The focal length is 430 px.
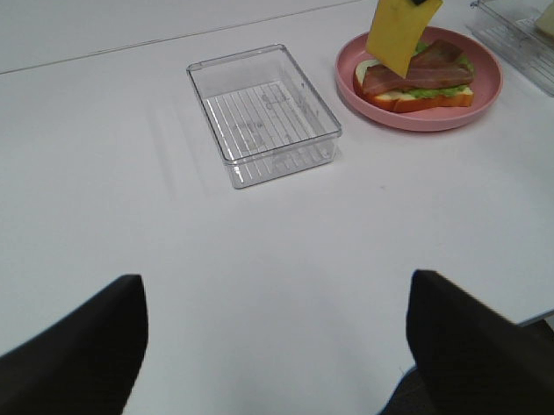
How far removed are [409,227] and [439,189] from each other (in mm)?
65

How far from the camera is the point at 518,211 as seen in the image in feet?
1.467

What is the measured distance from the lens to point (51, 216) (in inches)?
18.07

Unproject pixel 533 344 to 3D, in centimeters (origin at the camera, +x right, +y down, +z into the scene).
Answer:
(4.8, 2.5, 8.3)

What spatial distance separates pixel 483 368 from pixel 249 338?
0.994 feet

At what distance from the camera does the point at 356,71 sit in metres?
0.571

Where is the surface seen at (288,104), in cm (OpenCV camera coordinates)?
(1.5, -13.5, 56.5)

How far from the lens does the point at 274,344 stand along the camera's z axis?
367mm

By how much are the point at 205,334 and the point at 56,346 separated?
0.304 m

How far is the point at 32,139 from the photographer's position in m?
0.535

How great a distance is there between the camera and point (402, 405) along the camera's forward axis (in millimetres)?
339

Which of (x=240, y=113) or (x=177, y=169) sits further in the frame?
(x=240, y=113)

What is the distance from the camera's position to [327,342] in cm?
36.7

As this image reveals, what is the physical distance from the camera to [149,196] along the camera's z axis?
472mm

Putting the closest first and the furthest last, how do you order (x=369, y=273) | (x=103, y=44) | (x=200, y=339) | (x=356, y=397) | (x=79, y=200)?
(x=356, y=397), (x=200, y=339), (x=369, y=273), (x=79, y=200), (x=103, y=44)

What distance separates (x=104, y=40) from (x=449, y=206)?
0.568 metres

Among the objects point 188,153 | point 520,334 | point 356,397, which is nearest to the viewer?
point 520,334

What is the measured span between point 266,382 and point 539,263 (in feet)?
0.893

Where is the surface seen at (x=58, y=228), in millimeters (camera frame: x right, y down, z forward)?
(-224, 21, 449)

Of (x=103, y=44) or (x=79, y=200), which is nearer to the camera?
(x=79, y=200)

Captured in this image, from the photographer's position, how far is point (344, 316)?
0.381 meters

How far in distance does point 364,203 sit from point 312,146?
0.275 ft

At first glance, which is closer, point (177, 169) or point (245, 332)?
point (245, 332)
